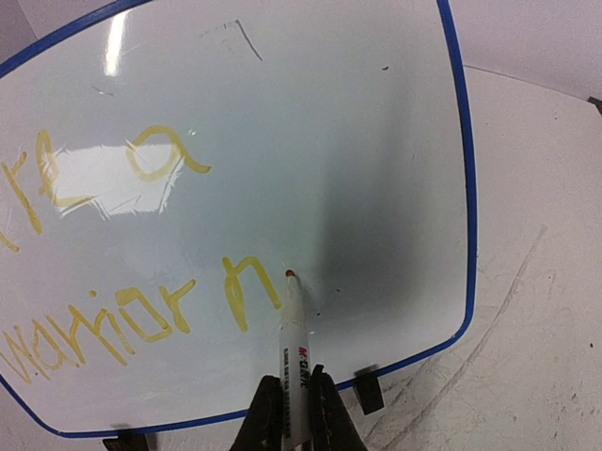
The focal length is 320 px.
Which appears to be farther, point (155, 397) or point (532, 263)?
point (532, 263)

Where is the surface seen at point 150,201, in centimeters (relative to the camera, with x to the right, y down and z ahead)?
(-5.4, -1.0, 11.3)

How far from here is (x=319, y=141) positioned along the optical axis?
0.378 ft

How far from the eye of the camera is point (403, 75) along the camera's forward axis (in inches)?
4.35

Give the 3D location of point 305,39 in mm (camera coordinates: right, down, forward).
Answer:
(4, -66, 100)

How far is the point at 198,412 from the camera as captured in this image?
0.536 ft

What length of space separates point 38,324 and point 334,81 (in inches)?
7.01

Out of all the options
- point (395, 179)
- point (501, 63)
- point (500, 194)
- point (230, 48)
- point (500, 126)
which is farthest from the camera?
point (501, 63)

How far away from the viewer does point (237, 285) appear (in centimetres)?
13.3

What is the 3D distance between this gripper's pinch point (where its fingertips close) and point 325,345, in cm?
5.9

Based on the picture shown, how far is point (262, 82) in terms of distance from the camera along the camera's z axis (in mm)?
104

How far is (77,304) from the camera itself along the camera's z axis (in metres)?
0.124

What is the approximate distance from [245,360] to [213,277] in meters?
0.051

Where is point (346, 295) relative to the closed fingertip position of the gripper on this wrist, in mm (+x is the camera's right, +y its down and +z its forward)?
(21, -21, 48)

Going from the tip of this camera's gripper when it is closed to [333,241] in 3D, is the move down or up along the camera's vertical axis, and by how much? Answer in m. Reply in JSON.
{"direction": "up", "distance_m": 0.046}

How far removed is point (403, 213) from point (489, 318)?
5.40 inches

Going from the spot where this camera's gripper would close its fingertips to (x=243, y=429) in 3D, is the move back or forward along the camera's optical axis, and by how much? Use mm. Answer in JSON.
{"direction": "back", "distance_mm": 26}

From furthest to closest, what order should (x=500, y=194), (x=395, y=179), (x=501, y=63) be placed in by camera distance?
(x=501, y=63), (x=500, y=194), (x=395, y=179)

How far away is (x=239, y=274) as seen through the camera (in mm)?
131

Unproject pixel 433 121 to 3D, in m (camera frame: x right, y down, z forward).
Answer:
(0.056, -0.043, 0.118)

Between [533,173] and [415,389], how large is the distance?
9.42 inches

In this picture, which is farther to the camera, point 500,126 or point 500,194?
point 500,126

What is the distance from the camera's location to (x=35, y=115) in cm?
9.1

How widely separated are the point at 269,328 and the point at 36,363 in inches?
5.50

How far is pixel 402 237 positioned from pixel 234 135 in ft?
0.264

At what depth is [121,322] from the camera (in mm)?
131

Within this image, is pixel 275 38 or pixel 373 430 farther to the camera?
pixel 373 430
